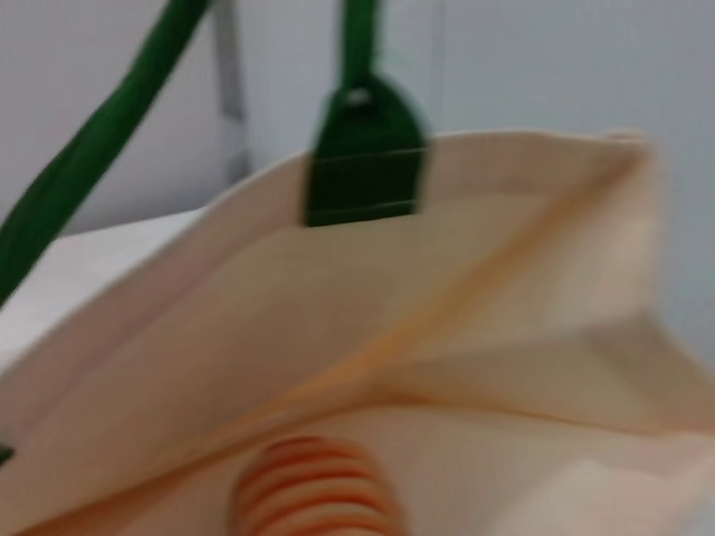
Next, the distance between the surface at (534, 96) and the surface at (27, 142). (in inches)
Answer: approx 20.8 in
Between the surface at (498, 67) and the surface at (118, 24), what's the distance, in inches?
Answer: Estimated: 17.6 in.
Say whether the surface at (5, 104) sits closer to the lens than the surface at (534, 96) does. True or false?
Answer: false
which of the surface at (498, 67) and the surface at (65, 97) does the camera see from farther away
Answer: The surface at (65, 97).
I'd like the distance from the camera to the surface at (118, 24). (in inches)
Answer: Its depth is about 28.7 in.
Kindly provide the distance between the surface at (5, 104) and the surface at (72, 70). (in inches)
Answer: Somewhere around 3.0 in.
